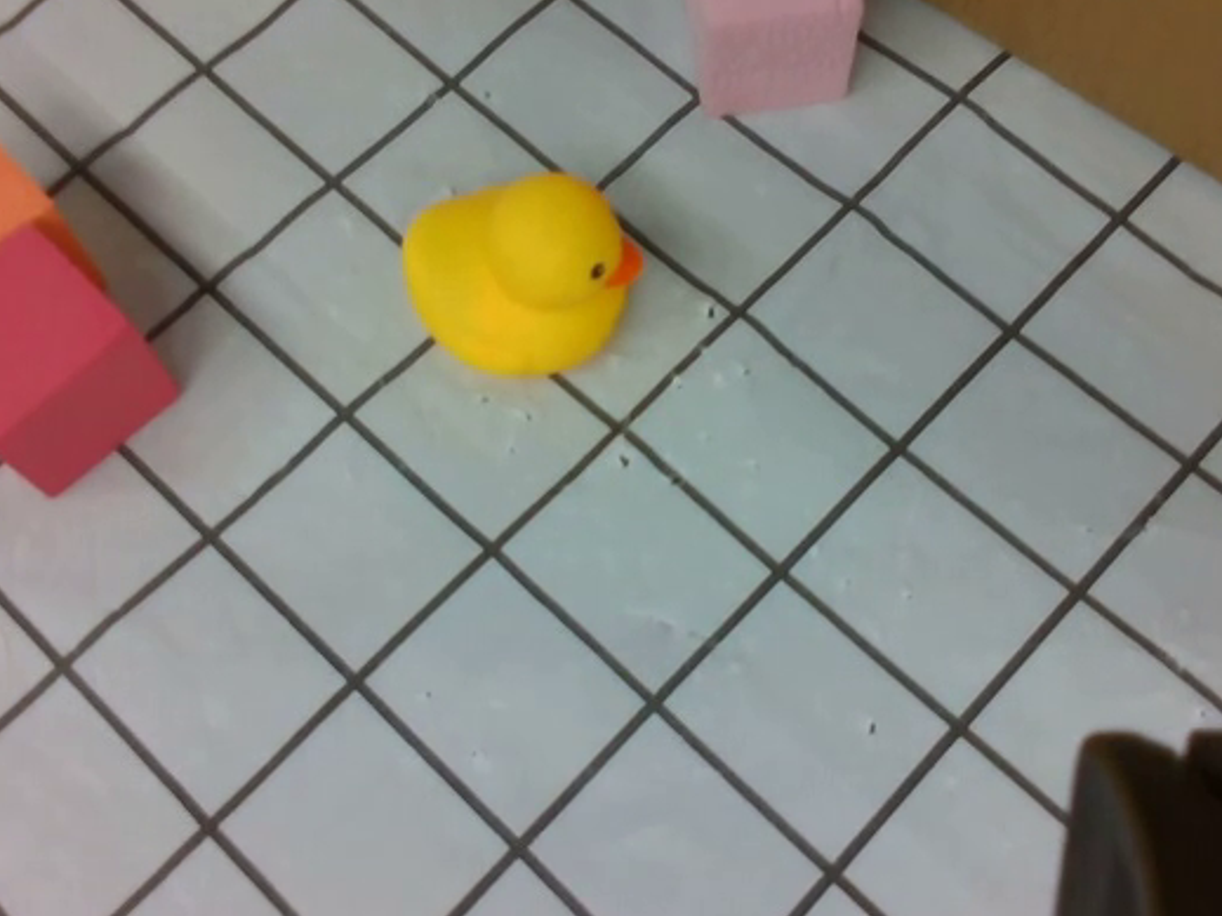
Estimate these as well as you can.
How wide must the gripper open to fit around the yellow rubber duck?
5.1 cm
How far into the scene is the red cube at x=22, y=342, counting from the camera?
29.2 cm
